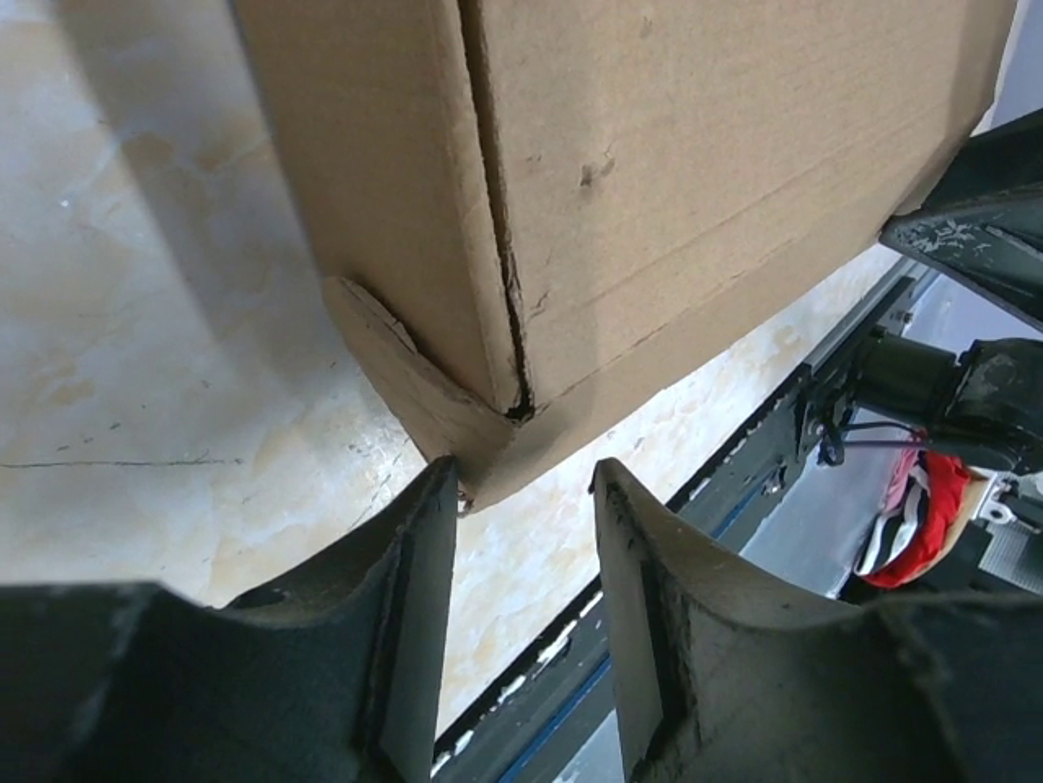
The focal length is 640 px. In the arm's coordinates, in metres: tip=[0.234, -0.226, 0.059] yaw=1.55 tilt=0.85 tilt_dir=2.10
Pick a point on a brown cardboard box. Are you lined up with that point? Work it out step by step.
Brown cardboard box: pixel (559, 196)
Where the gripper would land if lowered vertically: (533, 474)
Gap right in the image ≈ -0.009 m (measured in the arm's xy plane; from this camera angle, the point appears right of the landing spot)
Gap up in the image ≈ 0.066 m
Image right, in the arm's axes = (cos(yaw), sin(yaw)) = (cos(1.55), sin(1.55)) = (0.021, 1.000)
Image up, in the arm's axes = (-sin(yaw), cos(yaw)) = (-1.000, 0.021)
Move = gap right * image right + gap up * image up = -0.009 * (0.021, 1.000) + 0.066 * (-1.000, 0.021) = (-0.066, -0.008) m
Goal = tip + move = (0.234, -0.226) + (-0.066, -0.008) = (0.168, -0.234) m
Distance to move = sqrt((-0.066)^2 + (-0.008)^2) = 0.066 m
Lined up (within 0.02 m)? 0.066 >= 0.02, so no
